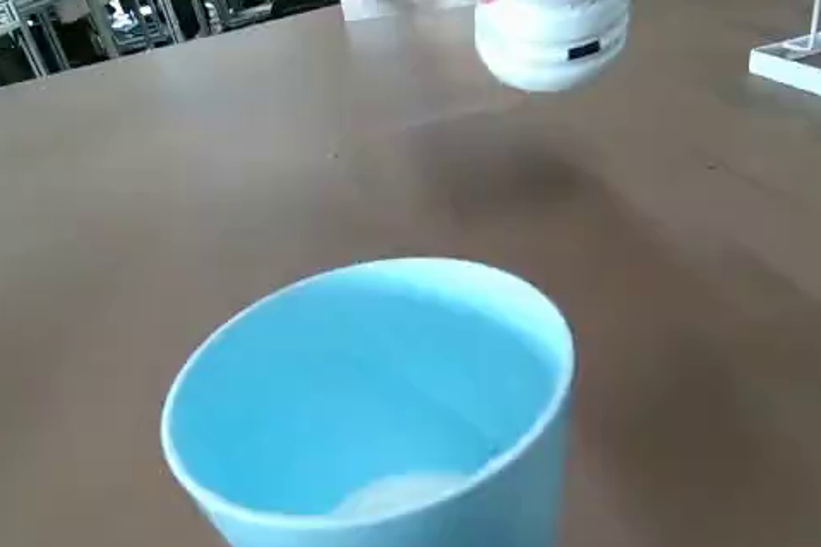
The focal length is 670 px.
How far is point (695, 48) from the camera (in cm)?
53.0
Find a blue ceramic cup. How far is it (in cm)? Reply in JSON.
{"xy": [365, 426], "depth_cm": 16.6}
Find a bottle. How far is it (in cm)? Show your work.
Location: (552, 14)
Opposite edges: (475, 14), (628, 14)
Apparent size = 628 - 475 = 153 px
True size ≈ 6.0 cm
Distance = focal length × true size / apparent size = 670 × 6.0 / 153 = 26.3 cm
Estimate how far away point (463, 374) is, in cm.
15.3
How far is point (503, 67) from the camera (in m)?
0.273
